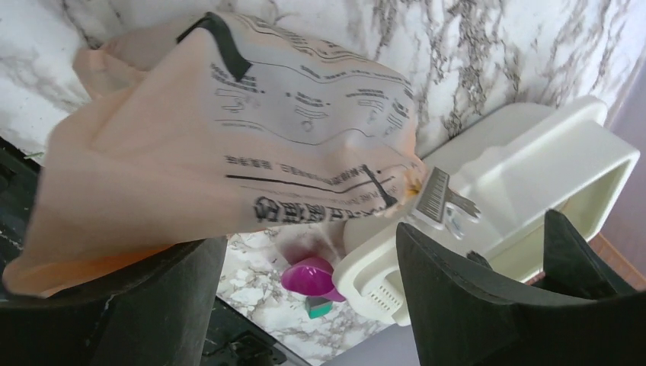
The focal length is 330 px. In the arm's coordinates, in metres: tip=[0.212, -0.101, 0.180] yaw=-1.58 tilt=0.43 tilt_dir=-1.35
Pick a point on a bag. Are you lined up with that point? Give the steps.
Bag: at (241, 133)
Spot straight below the gripper: (227, 73)
Error right in the picture ≈ -0.016 m, ignoring height (the point only appears right of the landing spot because of the viewpoint)
Error up in the picture ≈ 0.034 m, ignoring height (the point only appears below the landing spot because of the viewpoint)
Picture right, in the arm's axes = (cos(yaw), sin(yaw)) = (cos(-1.58), sin(-1.58)) = (-0.009, -1.000)
Picture up, in the arm's axes = (-sin(yaw), cos(yaw)) = (1.000, -0.009)
Move = error right · picture right + error up · picture up = -0.016 · (-0.009, -1.000) + 0.034 · (1.000, -0.009) = (0.034, 0.016) m
Target = tip + move = (0.212, -0.101) + (0.034, 0.016) = (0.246, -0.085) m
Distance to move = √(0.034² + 0.016²) = 0.038 m
Lined up (within 0.02 m)? 0.038 ≥ 0.02, so no
